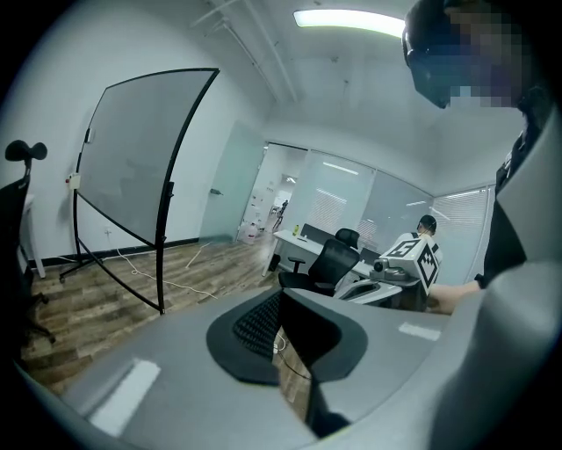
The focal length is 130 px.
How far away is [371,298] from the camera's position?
143mm

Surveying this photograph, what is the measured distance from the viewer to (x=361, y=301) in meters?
0.144

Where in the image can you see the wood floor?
[96, 298]

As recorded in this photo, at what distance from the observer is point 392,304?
0.453 feet

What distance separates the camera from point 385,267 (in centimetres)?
18.6

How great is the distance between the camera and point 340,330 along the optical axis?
0.184ft

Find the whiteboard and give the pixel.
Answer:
(145,153)
